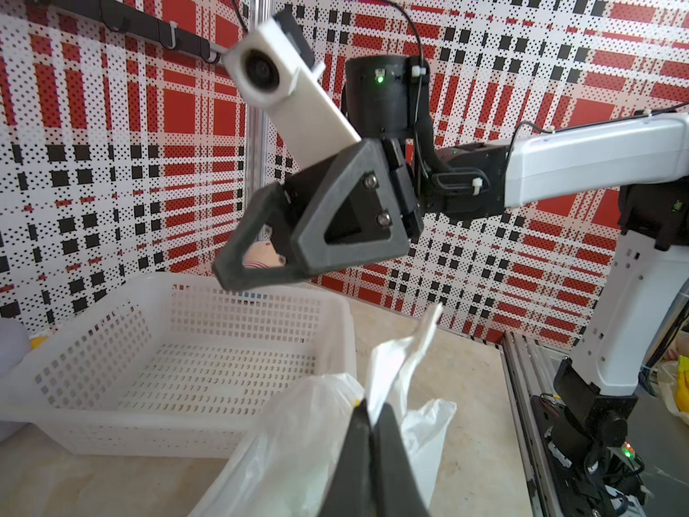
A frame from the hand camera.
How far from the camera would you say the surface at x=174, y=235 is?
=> 66.4 cm
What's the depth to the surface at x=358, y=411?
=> 9.0 cm
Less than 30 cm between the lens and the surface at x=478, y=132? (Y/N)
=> N
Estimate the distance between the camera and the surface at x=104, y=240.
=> 54.1 cm
